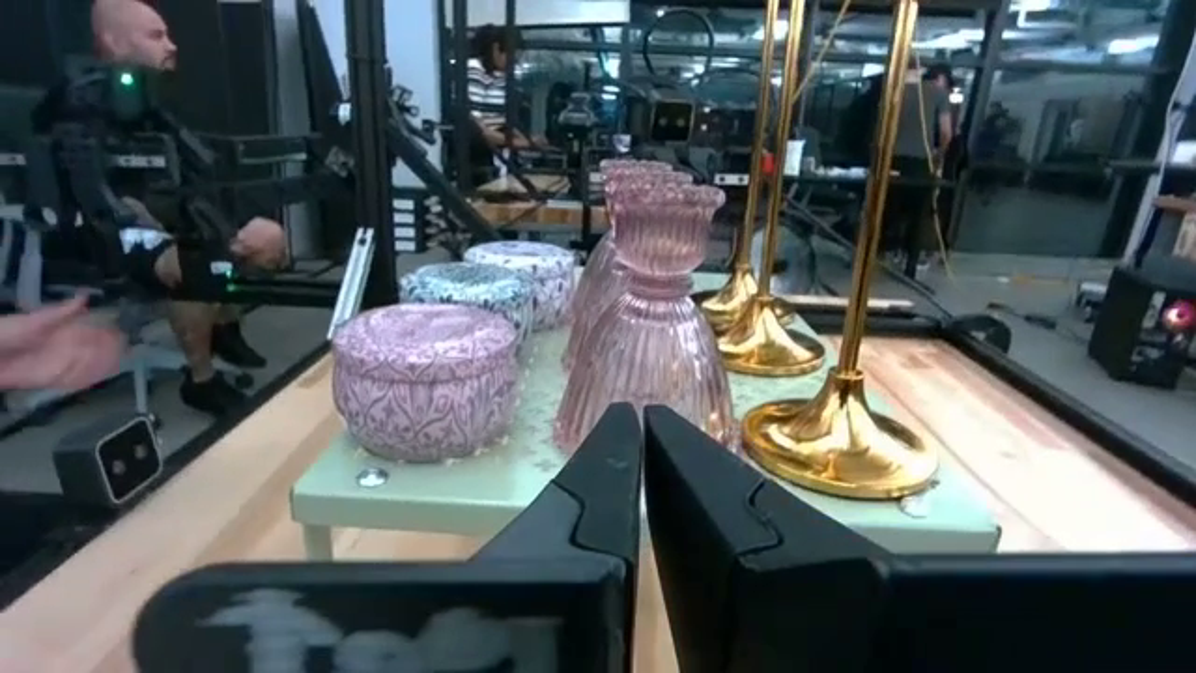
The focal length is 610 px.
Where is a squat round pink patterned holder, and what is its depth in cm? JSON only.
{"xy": [425, 371], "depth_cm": 18.5}
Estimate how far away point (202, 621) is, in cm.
3.4
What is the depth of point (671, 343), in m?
0.20
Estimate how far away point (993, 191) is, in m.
5.04
